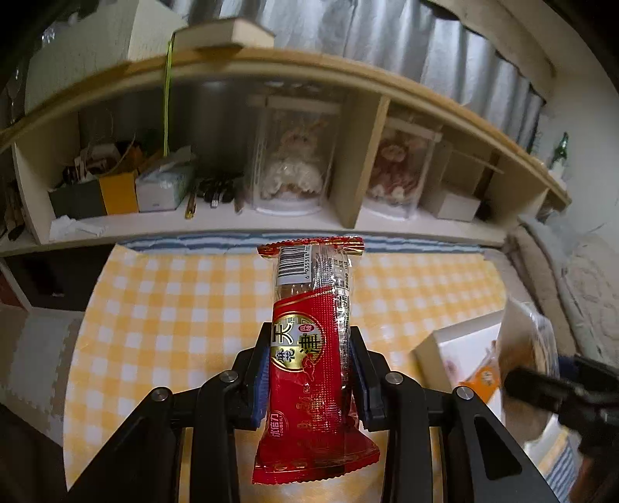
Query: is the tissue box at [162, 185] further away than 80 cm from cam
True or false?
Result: False.
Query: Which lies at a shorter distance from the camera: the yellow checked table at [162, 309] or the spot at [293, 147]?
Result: The yellow checked table at [162, 309] is nearer the lens.
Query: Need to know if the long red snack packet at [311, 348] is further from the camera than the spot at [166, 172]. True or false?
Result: False.
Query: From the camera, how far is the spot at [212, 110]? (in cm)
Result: Roughly 41 cm.
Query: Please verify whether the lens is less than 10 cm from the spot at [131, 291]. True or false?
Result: False.
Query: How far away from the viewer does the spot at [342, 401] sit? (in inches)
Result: About 3 in from the camera.
